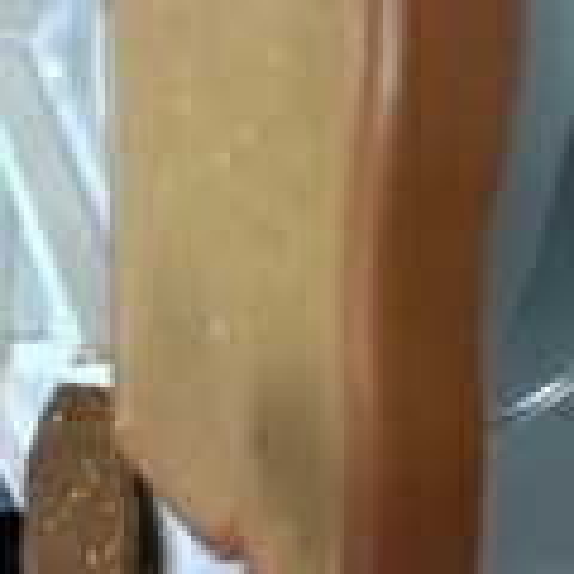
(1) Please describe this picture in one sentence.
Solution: A blurry close-up shows what looks like a toy slice of bread with a tan face and an orange-brown edge, with a brown, white-flecked object at the lower left and white and grey shapes behind.
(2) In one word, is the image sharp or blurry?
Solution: Blurry
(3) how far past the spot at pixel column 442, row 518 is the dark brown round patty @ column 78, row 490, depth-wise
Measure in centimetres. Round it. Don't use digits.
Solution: eleven centimetres
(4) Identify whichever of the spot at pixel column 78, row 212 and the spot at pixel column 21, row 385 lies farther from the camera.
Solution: the spot at pixel column 21, row 385
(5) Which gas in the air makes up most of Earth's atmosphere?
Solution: Nitrogen
